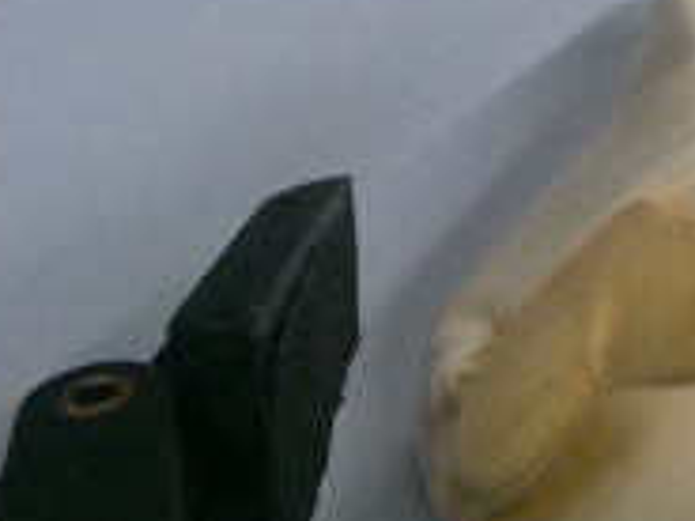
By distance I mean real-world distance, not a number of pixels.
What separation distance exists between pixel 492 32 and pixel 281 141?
0.06 m

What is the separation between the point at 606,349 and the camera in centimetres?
9.2

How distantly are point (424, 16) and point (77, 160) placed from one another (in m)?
0.08

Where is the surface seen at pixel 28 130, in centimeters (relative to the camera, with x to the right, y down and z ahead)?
(-6.2, -2.6, 17.6)

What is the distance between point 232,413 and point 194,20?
13.7cm

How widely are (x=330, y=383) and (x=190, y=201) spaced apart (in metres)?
0.09

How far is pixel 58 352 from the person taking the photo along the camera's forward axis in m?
0.15

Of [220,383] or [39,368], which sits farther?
[39,368]

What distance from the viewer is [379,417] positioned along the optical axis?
148mm

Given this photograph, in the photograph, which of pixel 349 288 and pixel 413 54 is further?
pixel 413 54

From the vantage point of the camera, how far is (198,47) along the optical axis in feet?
0.61

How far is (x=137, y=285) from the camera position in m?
0.16

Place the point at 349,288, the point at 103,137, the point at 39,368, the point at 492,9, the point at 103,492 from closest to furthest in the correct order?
the point at 103,492 < the point at 349,288 < the point at 39,368 < the point at 103,137 < the point at 492,9

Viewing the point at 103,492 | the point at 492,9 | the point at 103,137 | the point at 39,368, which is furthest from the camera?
the point at 492,9

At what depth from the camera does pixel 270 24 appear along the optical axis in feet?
0.63

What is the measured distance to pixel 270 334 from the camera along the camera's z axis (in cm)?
7.5

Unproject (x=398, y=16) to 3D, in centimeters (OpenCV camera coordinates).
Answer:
(1.2, -5.8, 19.4)

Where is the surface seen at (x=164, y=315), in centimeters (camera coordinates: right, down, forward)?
(-3.2, 0.9, 15.7)

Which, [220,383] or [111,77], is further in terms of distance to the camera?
[111,77]

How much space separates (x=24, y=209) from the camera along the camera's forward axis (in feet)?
0.55

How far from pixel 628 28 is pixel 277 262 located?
14.9 cm

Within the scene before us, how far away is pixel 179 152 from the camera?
0.17 meters

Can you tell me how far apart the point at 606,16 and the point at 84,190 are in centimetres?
12.8
